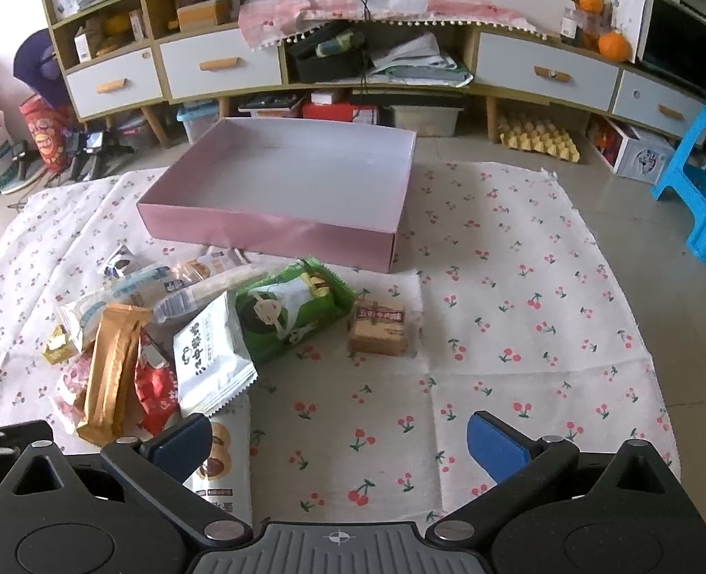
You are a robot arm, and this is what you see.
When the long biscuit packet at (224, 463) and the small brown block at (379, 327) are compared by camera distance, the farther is the small brown block.
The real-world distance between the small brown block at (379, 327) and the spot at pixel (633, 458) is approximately 0.21 meters.
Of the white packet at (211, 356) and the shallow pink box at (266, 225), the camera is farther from the shallow pink box.
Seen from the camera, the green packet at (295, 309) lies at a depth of 0.26 meters.
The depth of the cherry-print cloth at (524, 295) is 0.31 meters.
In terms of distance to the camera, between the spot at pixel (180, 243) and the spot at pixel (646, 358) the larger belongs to the spot at pixel (180, 243).
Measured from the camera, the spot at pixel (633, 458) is 0.07 meters away.
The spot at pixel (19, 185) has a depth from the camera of 1.15 meters.
